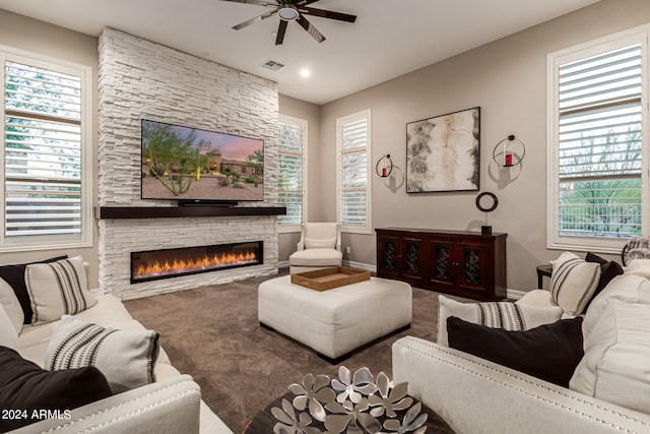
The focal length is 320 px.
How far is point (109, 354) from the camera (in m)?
0.94
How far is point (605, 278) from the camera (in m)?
1.86
